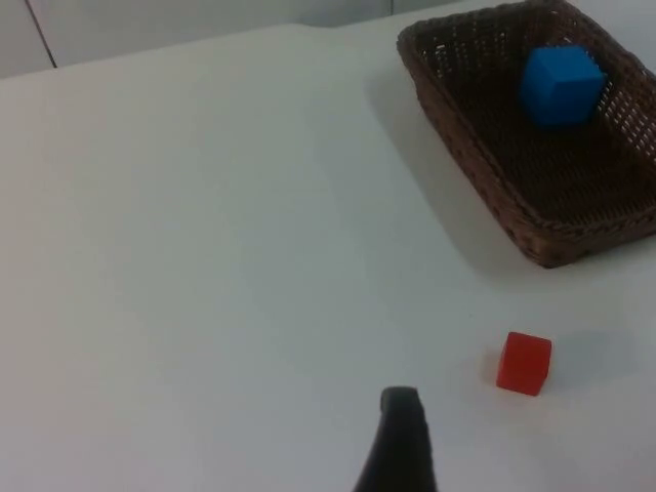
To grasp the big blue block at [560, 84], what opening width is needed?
~7.5 centimeters
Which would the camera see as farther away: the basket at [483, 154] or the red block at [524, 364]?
the basket
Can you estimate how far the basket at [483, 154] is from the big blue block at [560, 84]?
~12.8 centimeters
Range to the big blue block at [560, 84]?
~57.1 centimeters
